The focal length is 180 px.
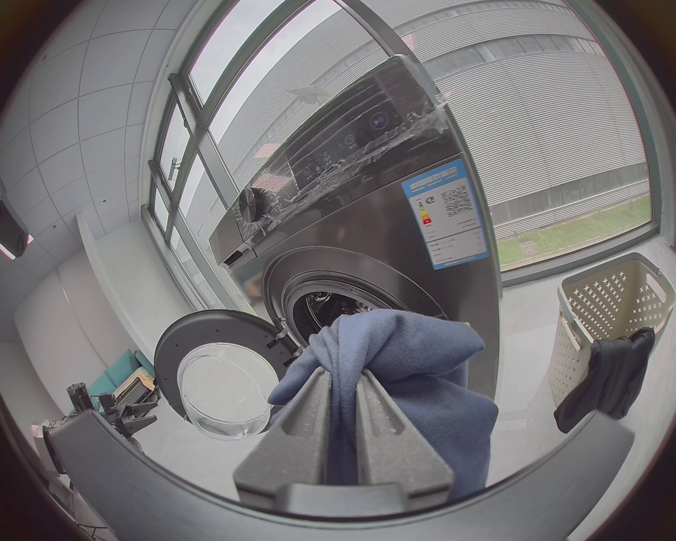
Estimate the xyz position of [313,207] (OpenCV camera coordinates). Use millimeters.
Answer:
(-35, -83, 237)

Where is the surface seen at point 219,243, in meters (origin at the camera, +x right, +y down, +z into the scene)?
(-0.305, -0.066, 0.413)

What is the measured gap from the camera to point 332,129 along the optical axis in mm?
173

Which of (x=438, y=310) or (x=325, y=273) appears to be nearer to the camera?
(x=438, y=310)

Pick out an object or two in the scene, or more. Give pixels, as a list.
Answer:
- cream perforated laundry basket (612,296)

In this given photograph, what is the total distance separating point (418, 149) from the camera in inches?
5.90

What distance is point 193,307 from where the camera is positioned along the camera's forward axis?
9.636 feet

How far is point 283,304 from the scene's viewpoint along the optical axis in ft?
1.394

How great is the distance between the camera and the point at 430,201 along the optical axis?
0.171 m

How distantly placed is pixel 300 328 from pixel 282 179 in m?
0.366

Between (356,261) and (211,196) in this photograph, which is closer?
(356,261)

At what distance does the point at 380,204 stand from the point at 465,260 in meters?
0.117

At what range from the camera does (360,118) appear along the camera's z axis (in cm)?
15.3

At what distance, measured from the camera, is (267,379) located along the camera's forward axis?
1.431 ft

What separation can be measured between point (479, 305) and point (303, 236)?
26.5 centimetres

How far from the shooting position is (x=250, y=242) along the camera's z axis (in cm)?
33.7

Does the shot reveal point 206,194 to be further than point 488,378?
Yes

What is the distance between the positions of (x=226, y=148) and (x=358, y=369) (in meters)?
1.804
